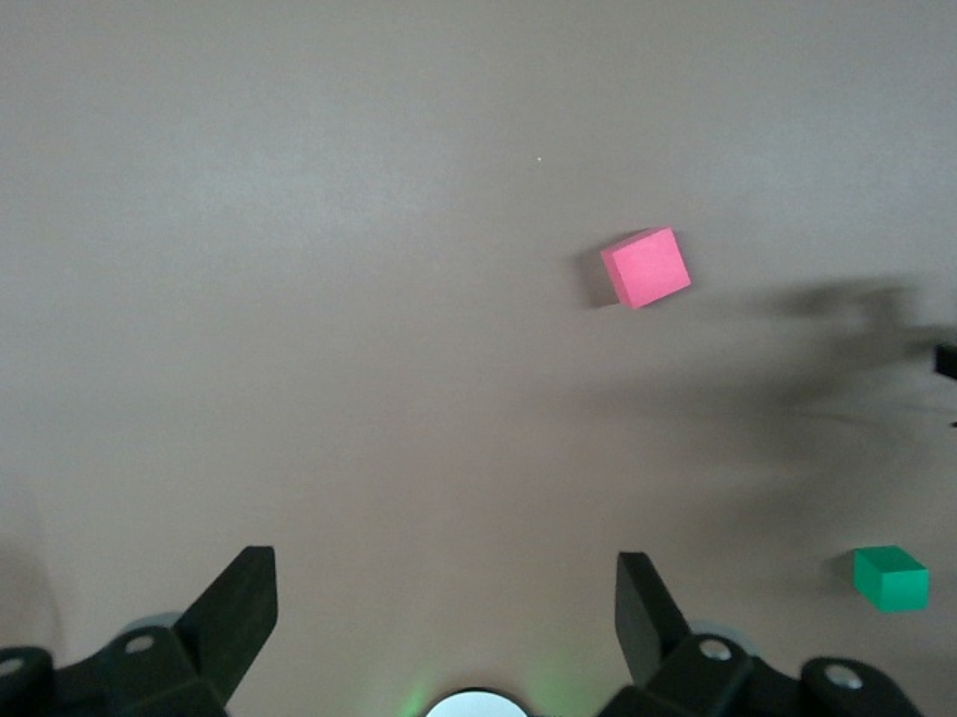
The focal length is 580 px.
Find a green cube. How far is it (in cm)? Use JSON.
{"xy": [891, 578], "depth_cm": 62.7}
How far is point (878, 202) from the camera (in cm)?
58.8
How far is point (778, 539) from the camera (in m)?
0.672
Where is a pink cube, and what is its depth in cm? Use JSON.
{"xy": [646, 265], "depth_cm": 54.8}
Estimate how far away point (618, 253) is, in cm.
54.7
